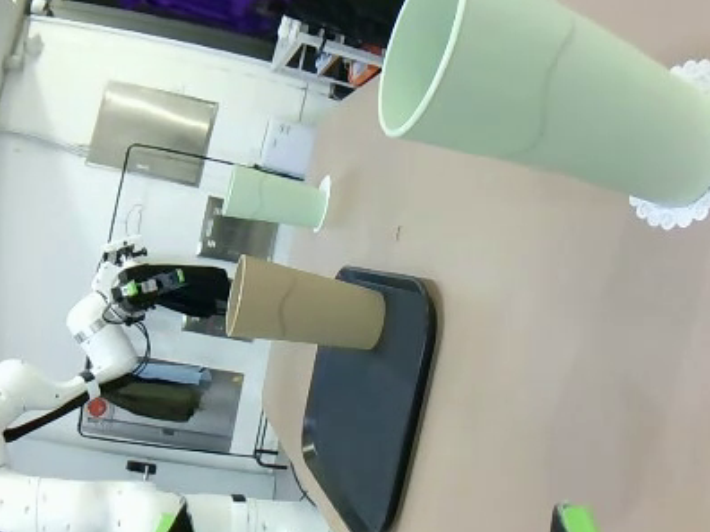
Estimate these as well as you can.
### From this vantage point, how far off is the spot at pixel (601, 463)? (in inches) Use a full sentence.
In camera coordinates, the spot at pixel (601, 463) has a depth of 12.9 inches.

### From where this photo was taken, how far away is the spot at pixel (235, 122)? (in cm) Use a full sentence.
The depth of the spot at pixel (235, 122) is 450.7 centimetres.

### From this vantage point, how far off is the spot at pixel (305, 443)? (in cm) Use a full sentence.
The distance between the lens and the spot at pixel (305, 443) is 85.3 centimetres.

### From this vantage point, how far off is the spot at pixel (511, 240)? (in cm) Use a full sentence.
The range from the camera to the spot at pixel (511, 240) is 47.8 centimetres.

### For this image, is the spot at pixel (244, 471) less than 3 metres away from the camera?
No.

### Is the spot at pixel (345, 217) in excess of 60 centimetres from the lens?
Yes.

